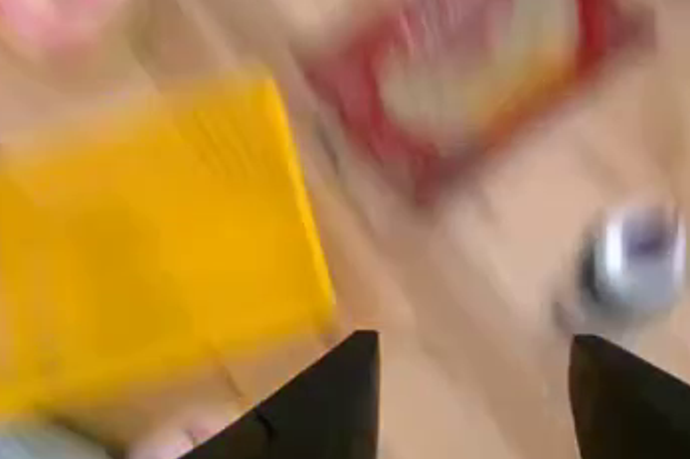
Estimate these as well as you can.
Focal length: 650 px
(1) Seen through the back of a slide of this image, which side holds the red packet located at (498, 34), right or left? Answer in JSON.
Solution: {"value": "left"}
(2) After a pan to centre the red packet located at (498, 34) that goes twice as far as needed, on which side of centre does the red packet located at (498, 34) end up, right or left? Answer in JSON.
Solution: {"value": "left"}
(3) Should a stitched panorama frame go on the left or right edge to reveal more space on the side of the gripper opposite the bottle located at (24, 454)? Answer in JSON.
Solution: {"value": "right"}
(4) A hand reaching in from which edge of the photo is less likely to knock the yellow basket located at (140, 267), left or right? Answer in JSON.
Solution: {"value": "right"}
